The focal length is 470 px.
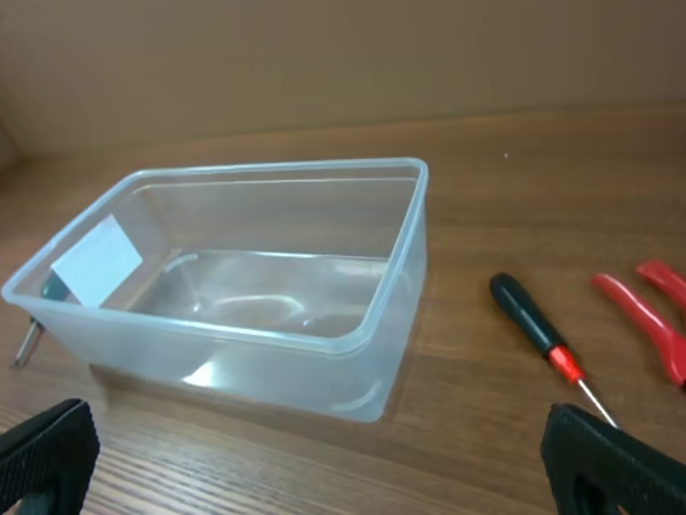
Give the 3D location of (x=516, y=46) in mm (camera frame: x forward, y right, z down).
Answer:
(540, 199, -243)

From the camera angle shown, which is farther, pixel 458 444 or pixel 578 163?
pixel 578 163

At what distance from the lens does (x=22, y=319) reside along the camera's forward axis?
0.490m

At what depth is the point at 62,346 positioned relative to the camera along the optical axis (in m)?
0.437

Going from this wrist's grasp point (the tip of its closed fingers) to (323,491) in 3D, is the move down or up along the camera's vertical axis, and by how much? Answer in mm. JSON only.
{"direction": "down", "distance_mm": 106}

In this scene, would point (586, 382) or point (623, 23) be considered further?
point (623, 23)

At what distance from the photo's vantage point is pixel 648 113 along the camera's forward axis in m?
0.513

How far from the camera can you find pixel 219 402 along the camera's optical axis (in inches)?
13.57

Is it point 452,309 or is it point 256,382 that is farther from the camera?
point 452,309

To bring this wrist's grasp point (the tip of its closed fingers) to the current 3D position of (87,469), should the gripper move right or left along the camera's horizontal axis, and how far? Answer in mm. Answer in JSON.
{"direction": "left", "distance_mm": 46}

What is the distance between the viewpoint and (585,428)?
3.28 inches

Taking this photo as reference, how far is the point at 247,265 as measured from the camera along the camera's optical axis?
46.7cm

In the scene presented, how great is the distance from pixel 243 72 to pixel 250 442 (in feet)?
1.767

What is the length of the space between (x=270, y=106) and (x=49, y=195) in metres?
0.405

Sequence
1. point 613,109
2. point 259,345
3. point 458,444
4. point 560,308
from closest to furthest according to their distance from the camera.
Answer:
point 259,345
point 458,444
point 560,308
point 613,109

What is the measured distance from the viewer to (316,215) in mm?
413

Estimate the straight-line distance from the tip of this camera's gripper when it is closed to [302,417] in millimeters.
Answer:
238

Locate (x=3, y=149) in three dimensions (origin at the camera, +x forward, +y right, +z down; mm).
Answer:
(934, -715, -227)

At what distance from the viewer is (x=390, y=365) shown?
30.2 centimetres

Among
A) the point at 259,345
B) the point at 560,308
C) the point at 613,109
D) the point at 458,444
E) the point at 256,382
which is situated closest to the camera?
the point at 259,345

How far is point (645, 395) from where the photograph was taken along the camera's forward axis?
11.01 inches

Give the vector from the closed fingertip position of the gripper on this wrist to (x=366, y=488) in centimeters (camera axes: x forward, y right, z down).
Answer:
(17.9, 1.8, 10.2)

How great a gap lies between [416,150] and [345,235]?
0.208 m

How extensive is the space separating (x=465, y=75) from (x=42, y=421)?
599 millimetres

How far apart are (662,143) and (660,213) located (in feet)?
0.385

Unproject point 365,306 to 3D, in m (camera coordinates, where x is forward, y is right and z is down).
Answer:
(0.385, 0.018, 0.041)

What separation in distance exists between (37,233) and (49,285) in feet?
1.084
